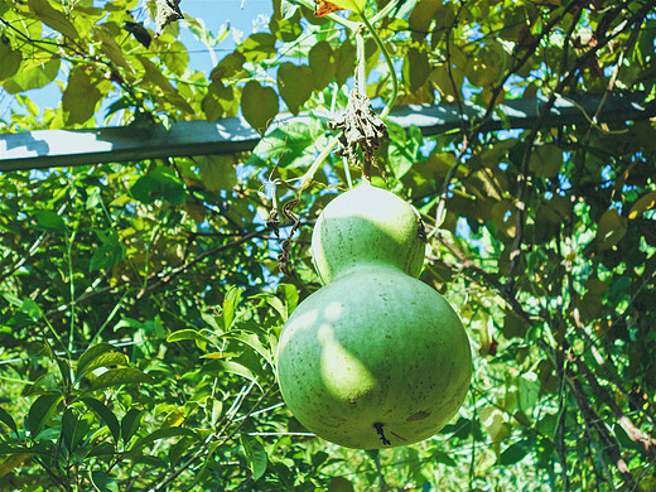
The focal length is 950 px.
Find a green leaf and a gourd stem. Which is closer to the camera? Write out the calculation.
Green leaf: at (163, 435), depth ≈ 101.9 cm
Gourd stem: at (362, 92), depth ≈ 92.6 cm
Compare the depths: 92.6 < 101.9
Closer: gourd stem
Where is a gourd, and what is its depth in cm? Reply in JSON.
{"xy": [372, 332], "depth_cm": 78.8}
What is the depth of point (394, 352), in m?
0.781
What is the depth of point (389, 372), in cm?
77.9
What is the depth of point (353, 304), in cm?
80.8
